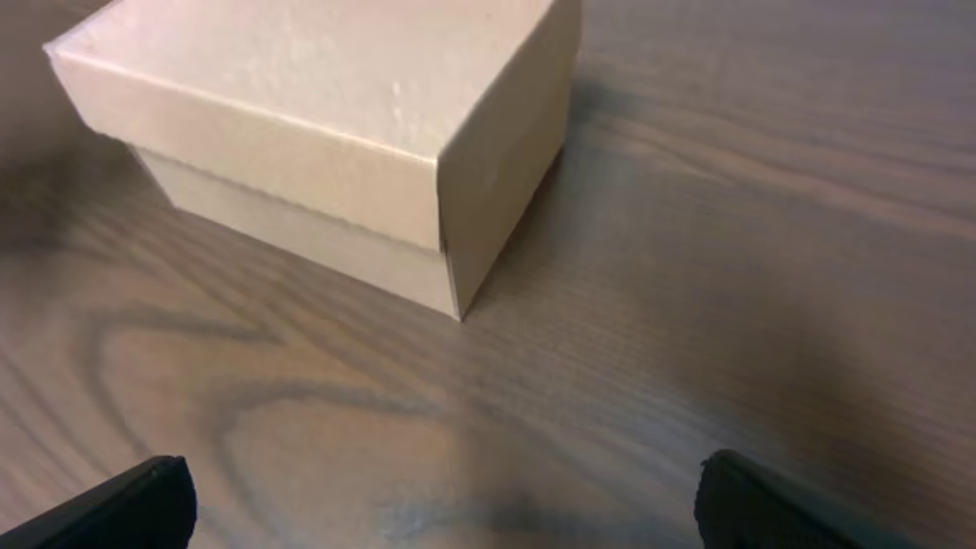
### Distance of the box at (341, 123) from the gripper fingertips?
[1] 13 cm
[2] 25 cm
1

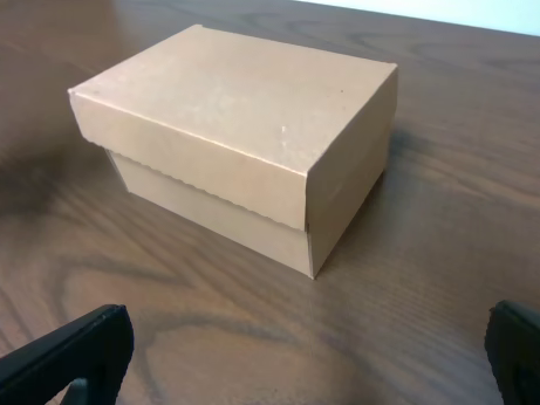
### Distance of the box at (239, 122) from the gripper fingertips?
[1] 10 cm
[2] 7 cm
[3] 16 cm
3

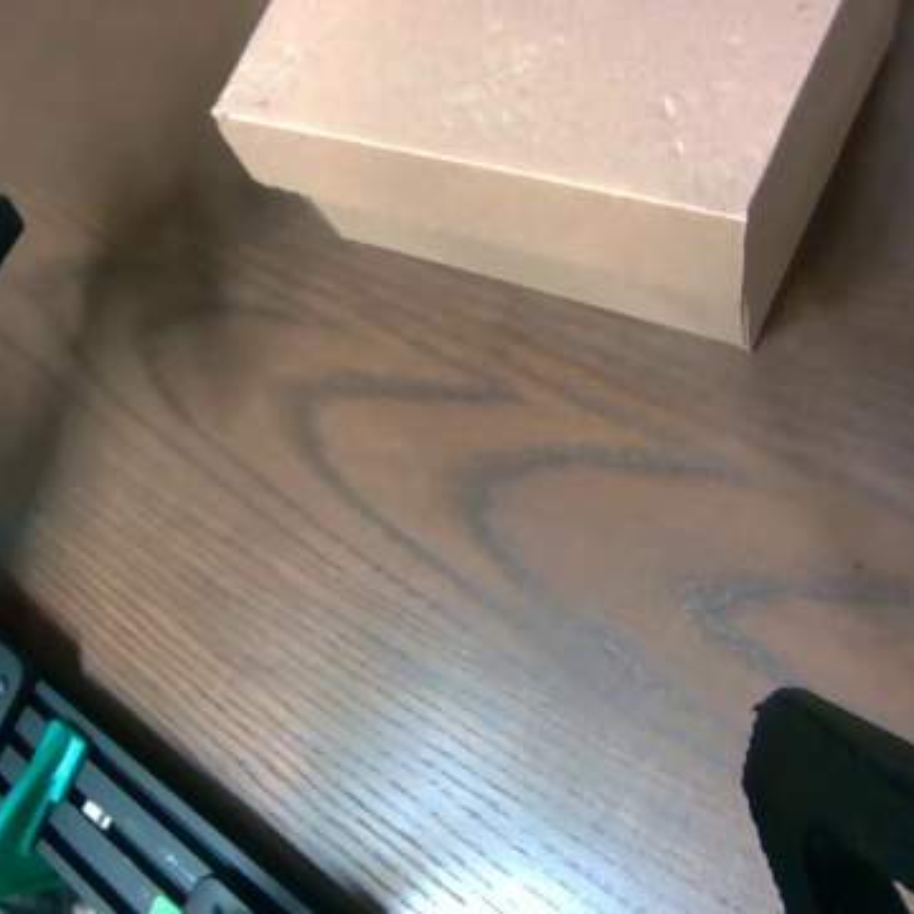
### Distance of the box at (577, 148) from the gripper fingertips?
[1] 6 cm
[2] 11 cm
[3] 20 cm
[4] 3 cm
3

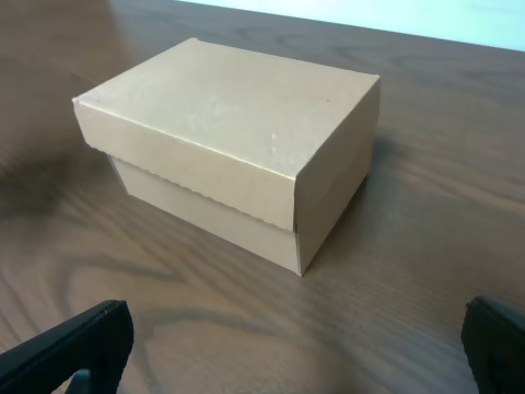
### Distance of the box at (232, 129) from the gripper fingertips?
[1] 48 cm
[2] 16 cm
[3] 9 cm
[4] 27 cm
2

